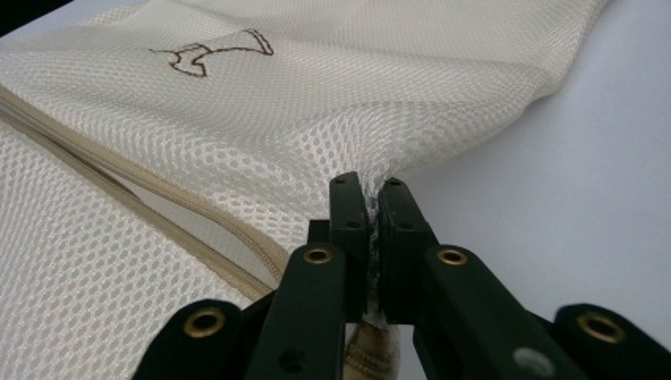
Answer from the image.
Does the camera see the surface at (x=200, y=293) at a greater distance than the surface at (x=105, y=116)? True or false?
false
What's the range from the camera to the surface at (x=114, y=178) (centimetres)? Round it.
17 cm
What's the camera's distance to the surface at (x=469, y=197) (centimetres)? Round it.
19 cm
